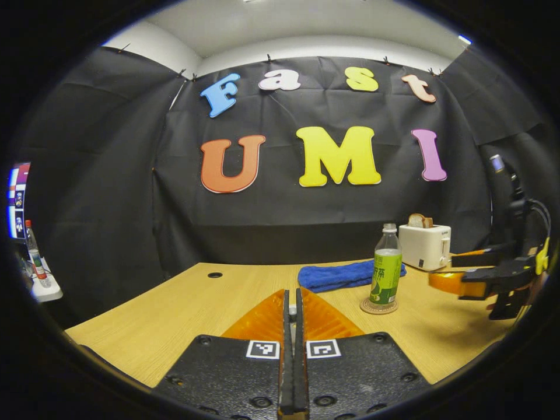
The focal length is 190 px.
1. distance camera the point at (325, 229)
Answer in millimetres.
666
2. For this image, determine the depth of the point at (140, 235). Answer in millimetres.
637
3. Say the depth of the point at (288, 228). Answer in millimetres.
681
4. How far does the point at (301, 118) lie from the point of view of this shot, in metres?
0.717
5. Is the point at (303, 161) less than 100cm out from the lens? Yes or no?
yes
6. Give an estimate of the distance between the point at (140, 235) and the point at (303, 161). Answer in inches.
31.0
